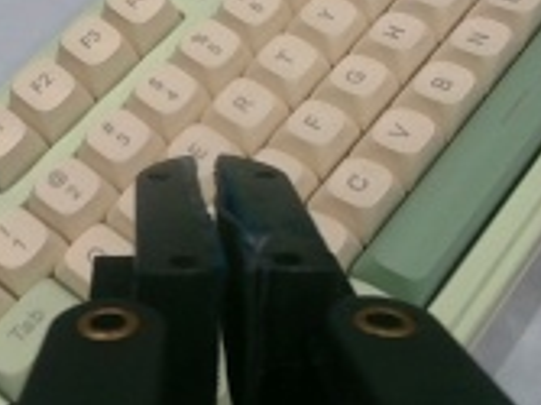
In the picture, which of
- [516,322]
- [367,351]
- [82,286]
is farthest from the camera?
[516,322]

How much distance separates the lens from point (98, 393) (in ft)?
0.211

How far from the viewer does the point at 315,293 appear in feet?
0.277

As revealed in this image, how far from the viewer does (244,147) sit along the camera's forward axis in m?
0.184

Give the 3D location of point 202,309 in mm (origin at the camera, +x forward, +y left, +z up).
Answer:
(82, 8, -13)

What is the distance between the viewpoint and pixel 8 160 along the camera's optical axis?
0.176 m

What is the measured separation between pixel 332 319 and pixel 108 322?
2.5 centimetres

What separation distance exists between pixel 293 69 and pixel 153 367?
0.446ft

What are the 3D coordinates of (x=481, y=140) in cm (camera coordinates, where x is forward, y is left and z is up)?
(18.1, -5.0, 1.4)

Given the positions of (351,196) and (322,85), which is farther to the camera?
(322,85)

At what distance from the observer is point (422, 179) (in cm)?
18.1

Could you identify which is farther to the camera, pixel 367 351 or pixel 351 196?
pixel 351 196

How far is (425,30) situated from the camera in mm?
201

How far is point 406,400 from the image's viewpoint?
0.067 meters

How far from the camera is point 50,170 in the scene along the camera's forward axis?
0.566 feet

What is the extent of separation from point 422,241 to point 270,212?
0.077 m

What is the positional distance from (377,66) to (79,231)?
3.49 inches

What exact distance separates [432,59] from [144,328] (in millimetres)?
145

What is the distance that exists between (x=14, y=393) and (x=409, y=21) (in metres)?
0.141

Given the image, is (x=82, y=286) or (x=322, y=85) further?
(x=322, y=85)

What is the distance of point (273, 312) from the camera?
0.273ft

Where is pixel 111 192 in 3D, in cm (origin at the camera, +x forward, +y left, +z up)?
(17.4, 4.0, 0.2)

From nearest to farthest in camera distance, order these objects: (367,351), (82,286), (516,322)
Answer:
(367,351), (82,286), (516,322)
